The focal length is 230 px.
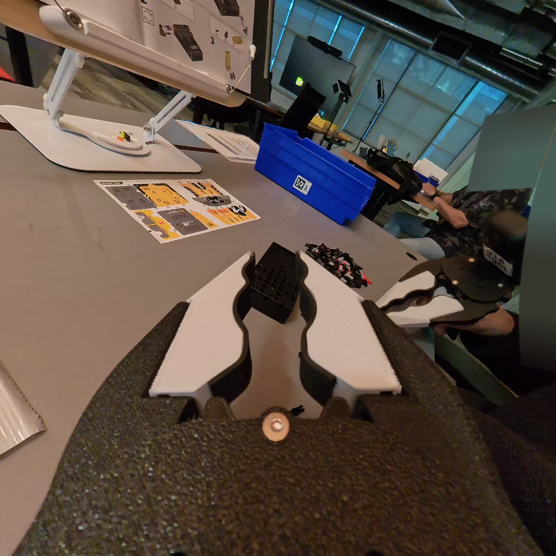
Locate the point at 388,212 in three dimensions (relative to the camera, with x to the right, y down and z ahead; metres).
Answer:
(2.071, -1.233, 4.384)

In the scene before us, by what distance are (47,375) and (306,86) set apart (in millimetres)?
2374

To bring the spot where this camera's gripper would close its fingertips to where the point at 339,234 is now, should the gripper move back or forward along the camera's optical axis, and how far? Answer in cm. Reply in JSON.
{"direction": "forward", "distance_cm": 36.0}

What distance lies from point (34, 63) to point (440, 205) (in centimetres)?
270.1

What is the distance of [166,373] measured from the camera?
67 mm

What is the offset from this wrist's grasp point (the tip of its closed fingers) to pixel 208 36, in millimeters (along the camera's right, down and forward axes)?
(-92, -305, 155)

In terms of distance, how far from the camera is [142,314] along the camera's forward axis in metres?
0.187

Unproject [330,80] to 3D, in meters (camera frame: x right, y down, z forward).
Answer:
(1.113, -4.155, 4.912)

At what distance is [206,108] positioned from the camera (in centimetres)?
230.2

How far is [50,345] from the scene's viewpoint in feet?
0.478

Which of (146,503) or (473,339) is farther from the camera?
(473,339)

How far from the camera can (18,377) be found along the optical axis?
13.0 cm

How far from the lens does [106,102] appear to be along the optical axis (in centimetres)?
243.7

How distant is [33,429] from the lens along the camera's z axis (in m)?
0.116

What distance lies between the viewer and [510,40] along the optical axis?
11.201ft

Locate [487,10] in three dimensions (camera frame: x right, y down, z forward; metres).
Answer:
(2.997, -3.826, 3.337)

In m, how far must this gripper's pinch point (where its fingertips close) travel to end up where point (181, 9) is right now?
0.340

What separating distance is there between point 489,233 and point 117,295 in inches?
14.26

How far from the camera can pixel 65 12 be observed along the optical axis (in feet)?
0.628

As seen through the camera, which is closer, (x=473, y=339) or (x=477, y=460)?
(x=477, y=460)

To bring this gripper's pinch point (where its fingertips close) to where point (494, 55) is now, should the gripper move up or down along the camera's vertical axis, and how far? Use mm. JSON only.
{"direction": "up", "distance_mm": 3857}

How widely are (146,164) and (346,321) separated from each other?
1.337ft

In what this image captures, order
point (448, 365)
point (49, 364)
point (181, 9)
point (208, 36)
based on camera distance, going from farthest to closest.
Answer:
point (448, 365)
point (208, 36)
point (181, 9)
point (49, 364)

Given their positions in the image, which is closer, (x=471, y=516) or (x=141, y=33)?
(x=471, y=516)

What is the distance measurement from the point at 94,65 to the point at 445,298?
5.077 m

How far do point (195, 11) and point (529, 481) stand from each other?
56.2cm

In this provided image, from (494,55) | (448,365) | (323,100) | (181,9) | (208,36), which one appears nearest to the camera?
(181,9)
